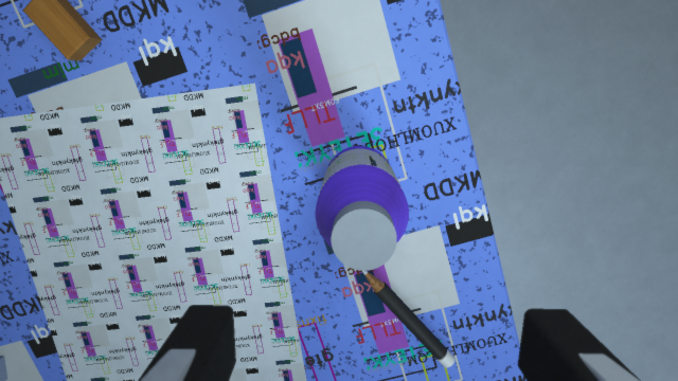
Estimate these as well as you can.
left or right from the gripper to the sheet of paper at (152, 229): left
fingertip-to-marker lateral offset: right 1.8 inches
lateral gap from the gripper to the block at (64, 26): left 7.6 inches
TCP approach offset of the bottle: 3.5 inches
